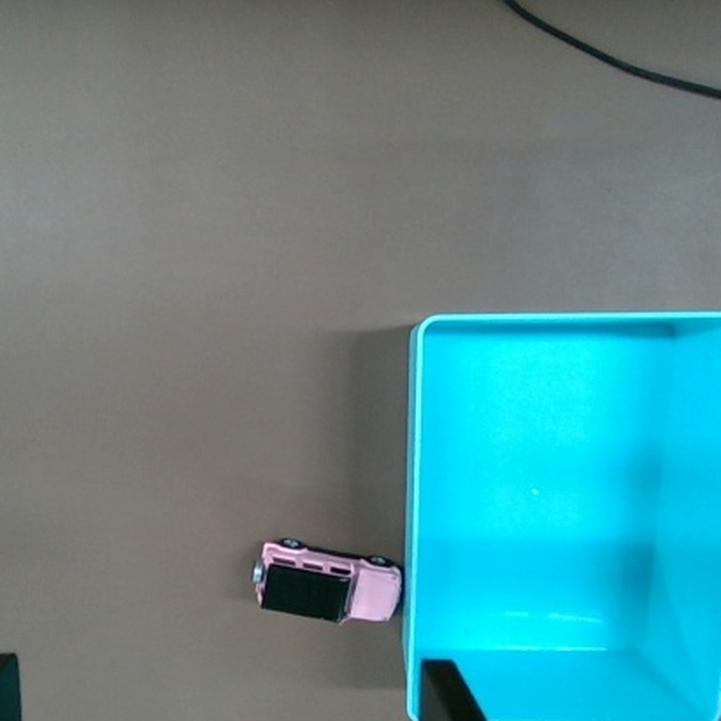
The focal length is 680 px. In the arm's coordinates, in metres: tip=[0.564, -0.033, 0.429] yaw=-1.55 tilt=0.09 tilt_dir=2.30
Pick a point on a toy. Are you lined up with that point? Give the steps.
Toy: at (328, 590)
Going straight down, the gripper lands at: (285, 413)
Offset right in the image ≈ 0.034 m
Offset up in the image ≈ -0.137 m
Image right, in the arm's axes = (cos(yaw), sin(yaw)) = (cos(-1.55), sin(-1.55)) = (0.021, -1.000)
Image up, in the arm's axes = (-sin(yaw), cos(yaw)) = (1.000, 0.021)
Move = offset right × image right + offset up × image up = 0.034 × (0.021, -1.000) + (-0.137) × (1.000, 0.021) = (-0.136, -0.037) m
Target = tip + move = (0.564, -0.033) + (-0.136, -0.037) = (0.428, -0.070) m
Distance to move = √((-0.136)² + (-0.037)²) = 0.141 m
Lined up (within 0.02 m)? 0.141 ≥ 0.02, so no
